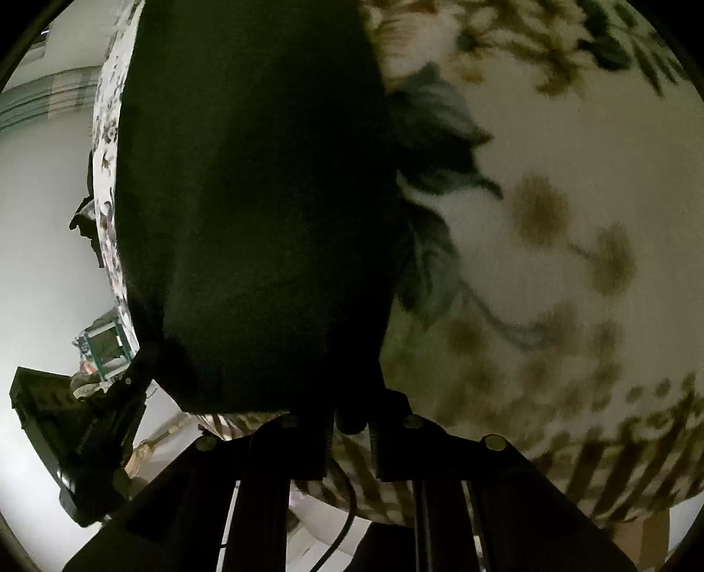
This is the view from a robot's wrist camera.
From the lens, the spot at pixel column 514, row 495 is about five centimetres away.
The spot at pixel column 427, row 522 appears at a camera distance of five centimetres.
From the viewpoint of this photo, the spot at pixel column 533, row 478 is five centimetres away.
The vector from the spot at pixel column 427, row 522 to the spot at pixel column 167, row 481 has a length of seven centimetres.
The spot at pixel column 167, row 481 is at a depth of five centimetres.
